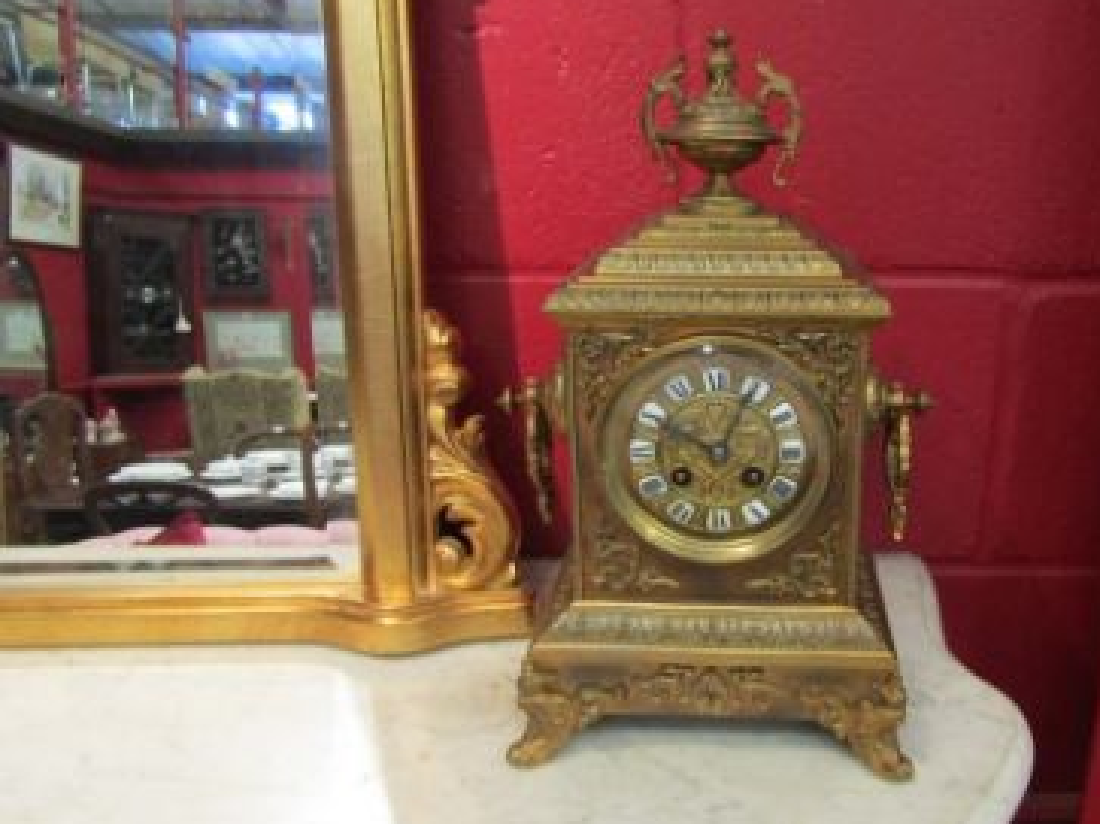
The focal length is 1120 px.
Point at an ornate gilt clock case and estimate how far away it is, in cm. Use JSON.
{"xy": [716, 458], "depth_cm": 62.9}
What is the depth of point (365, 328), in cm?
72.4
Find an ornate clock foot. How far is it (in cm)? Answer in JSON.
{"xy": [550, 716], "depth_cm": 63.8}
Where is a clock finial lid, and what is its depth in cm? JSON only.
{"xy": [722, 125], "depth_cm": 61.0}
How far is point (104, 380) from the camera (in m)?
0.769
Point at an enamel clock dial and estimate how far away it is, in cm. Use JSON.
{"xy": [716, 449], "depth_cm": 62.8}
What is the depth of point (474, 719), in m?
0.674
